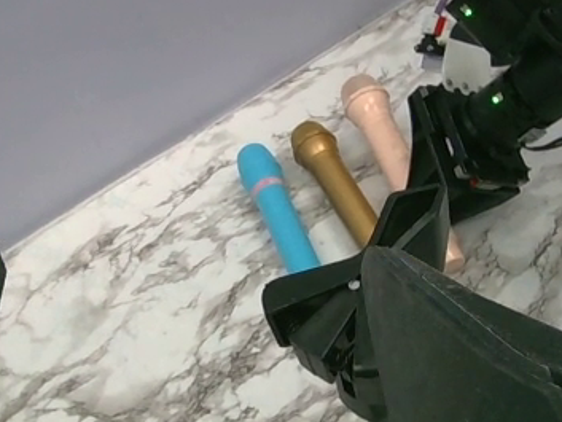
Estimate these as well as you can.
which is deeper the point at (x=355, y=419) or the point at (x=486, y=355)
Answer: the point at (x=355, y=419)
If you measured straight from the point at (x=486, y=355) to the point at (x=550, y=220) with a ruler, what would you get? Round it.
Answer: 22 inches
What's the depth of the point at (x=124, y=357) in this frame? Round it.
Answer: 23 inches
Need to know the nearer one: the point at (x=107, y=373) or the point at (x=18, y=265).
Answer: the point at (x=107, y=373)
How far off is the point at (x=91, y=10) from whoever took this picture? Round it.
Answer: 25 inches
